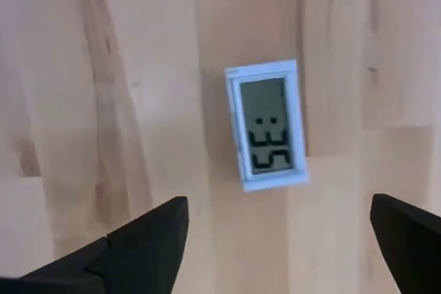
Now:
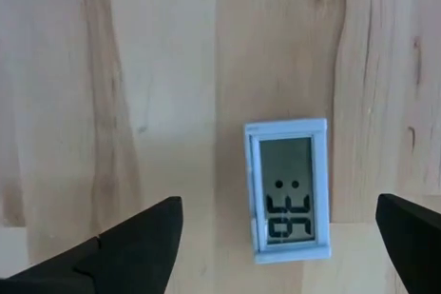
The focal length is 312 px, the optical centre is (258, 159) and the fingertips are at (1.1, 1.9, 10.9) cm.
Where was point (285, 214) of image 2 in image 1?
[267, 147]
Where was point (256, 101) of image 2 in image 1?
[233, 49]
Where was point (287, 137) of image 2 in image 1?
[263, 78]
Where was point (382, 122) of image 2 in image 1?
[346, 64]
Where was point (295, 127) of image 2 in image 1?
[269, 69]
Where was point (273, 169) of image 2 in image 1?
[253, 108]
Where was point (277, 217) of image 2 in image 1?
[259, 150]
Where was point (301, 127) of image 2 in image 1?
[275, 69]
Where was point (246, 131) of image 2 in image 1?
[227, 75]
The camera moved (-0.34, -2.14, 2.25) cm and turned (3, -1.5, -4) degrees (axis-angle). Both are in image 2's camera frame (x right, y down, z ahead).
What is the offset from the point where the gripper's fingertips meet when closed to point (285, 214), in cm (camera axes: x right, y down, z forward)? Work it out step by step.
Same point in image 1: (267, 147)
Lens distortion: small
Without the rotation = (267, 147) rotated by (-3, 1.5, 4) degrees = (275, 164)
Disparity in y = 164 - 214 = -50 px
Pixels from centre = 164 - 159 = 5 px
Depth = (focal length * move down - pixels from centre * move ahead) / disparity = (312 * (-2.14) - 5 * 2.25) / (-50) = (-667.68 - 11.25) / (-50) = -678.93 / (-50) = 13.6 cm
Right of the camera = (x - centre x) * depth / focal length = (285 - 258) * 13.6 / 312 = 1.2 cm
Down from the camera = (y - centre y) * depth / focal length = (214 - 159) * 13.6 / 312 = 2.4 cm
From the fingertips = (right, down, depth) - fingertips = (1.2, 2.4, 13.6) - (1.1, 1.9, 10.9) = (0.1, 0.5, 2.7) cm
If I closed now, would that point be between the fingertips? no
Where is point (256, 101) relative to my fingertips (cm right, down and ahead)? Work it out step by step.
Same point in image 1: (233, 49)
Lens distortion: small
Without the rotation = (233, 49) rotated by (-3, 1.5, 4) degrees = (249, 66)
Disparity in y = 66 - 101 = -35 px
Pixels from centre = 66 - 159 = -93 px
Depth = (focal length * move down - pixels from centre * move ahead) / disparity = (312 * (-2.14) - (-93) * 2.25) / (-35) = (-667.68 - (-209.25)) / (-35) = -458.43 / (-35) = 13.1 cm
Right of the camera = (x - centre x) * depth / focal length = (256 - 258) * 13.1 / 312 = -0.1 cm
Down from the camera = (y - centre y) * depth / focal length = (101 - 159) * 13.1 / 312 = -2.4 cm
From the fingertips = (right, down, depth) - fingertips = (-0.1, -2.4, 13.1) - (1.1, 1.9, 10.9) = (-1.2, -4.3, 2.2) cm
If I closed now, would that point be between the fingertips? no
